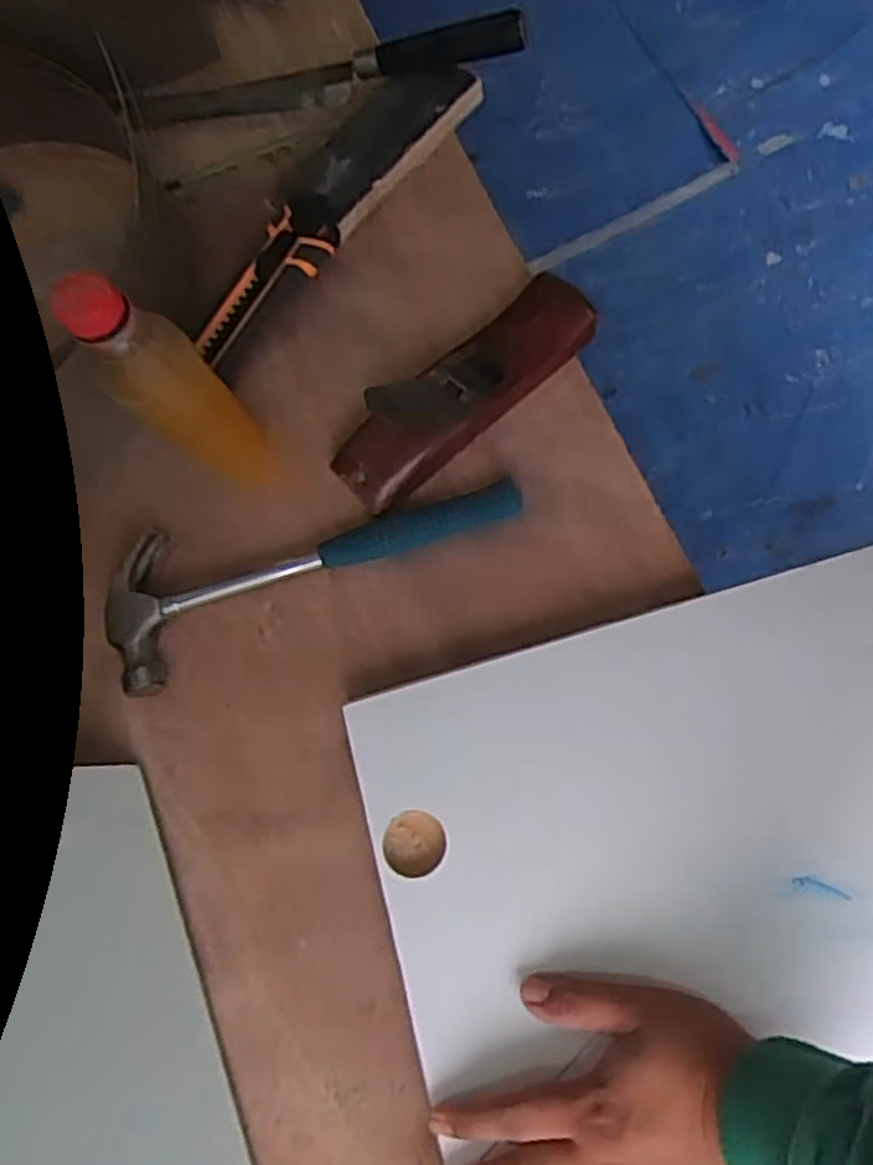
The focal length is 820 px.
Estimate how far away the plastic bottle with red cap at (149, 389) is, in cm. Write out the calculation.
Edges: (76, 273), (249, 484)
Actual size ~ 15.6 cm
Size in the image = sqrt((249 - 76)**2 + (484 - 273)**2) = 273 px
Distance = focal length * actual size / size in the image = 820 * 15.6 / 273 = 46.9 cm
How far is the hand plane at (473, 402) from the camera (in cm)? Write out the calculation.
Edges: (343, 483), (574, 286)
Actual size ~ 20.0 cm
Size in the image = sqrt((574 - 343)**2 + (483 - 286)**2) = 304 px
Distance = focal length * actual size / size in the image = 820 * 20.0 / 304 = 53.9 cm
